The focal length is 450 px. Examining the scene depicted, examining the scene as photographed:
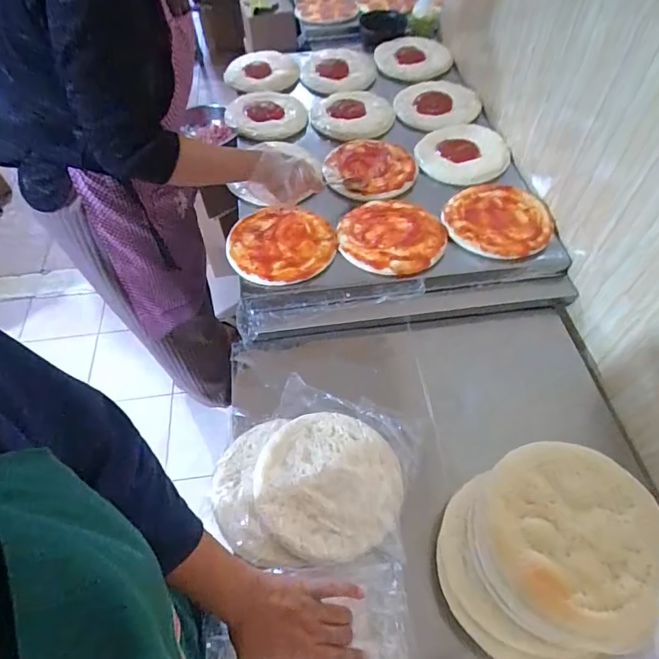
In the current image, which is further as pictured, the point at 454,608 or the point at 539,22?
the point at 539,22

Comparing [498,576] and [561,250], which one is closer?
[498,576]

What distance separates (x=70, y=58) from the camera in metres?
0.58

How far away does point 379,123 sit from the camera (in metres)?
1.11

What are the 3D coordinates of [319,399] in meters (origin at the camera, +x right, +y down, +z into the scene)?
(-0.016, 0.111, 0.710)

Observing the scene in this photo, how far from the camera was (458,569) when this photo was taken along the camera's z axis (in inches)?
21.54

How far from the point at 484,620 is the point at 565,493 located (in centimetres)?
17.5

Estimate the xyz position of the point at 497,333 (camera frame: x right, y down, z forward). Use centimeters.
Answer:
(30.2, 0.8, 80.3)

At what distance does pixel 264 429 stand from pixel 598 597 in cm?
45.7

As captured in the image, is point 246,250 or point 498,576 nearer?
point 498,576

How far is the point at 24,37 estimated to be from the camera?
23.24 inches

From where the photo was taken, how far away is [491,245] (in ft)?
2.73

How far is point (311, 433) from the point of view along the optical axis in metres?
0.67

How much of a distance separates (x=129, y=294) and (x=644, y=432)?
3.224 ft

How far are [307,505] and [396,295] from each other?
1.289 ft

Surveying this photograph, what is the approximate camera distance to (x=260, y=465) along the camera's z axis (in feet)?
2.09

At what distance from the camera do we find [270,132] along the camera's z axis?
1072 millimetres

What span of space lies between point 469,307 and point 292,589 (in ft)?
1.83

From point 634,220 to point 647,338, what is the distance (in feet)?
0.58

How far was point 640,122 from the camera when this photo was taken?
643 mm

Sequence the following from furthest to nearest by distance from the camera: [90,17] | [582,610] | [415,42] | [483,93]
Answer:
[415,42], [483,93], [90,17], [582,610]

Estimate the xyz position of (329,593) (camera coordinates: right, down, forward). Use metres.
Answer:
(0.000, 0.295, 0.500)

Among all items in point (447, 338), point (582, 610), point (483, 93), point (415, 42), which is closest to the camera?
point (582, 610)
